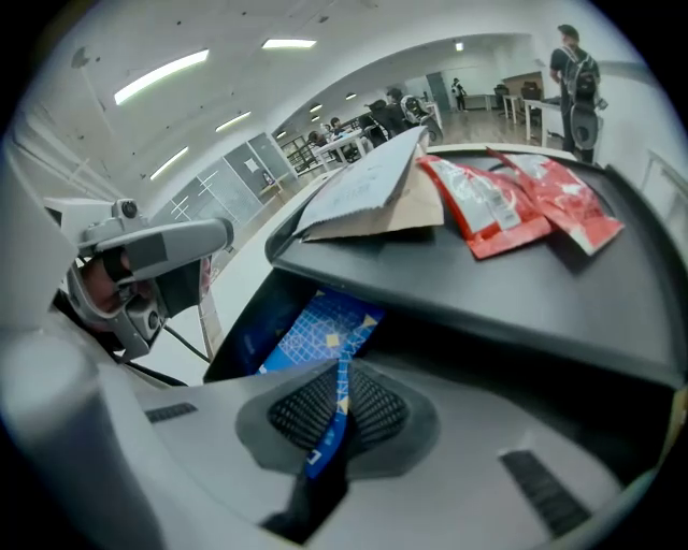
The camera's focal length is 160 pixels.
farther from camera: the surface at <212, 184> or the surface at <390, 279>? the surface at <212, 184>
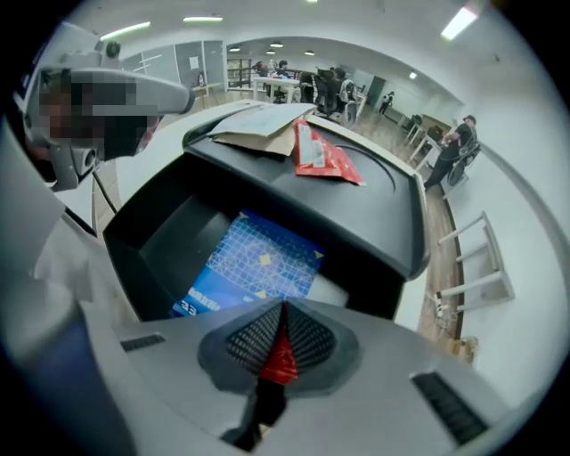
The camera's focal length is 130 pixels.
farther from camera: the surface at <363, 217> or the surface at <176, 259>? the surface at <176, 259>
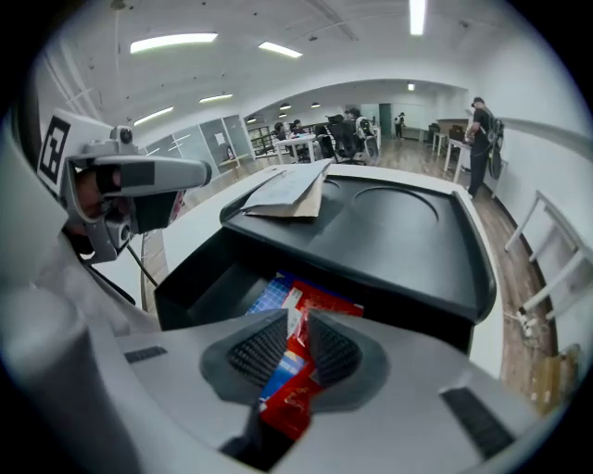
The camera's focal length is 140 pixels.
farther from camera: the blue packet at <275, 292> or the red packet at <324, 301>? the blue packet
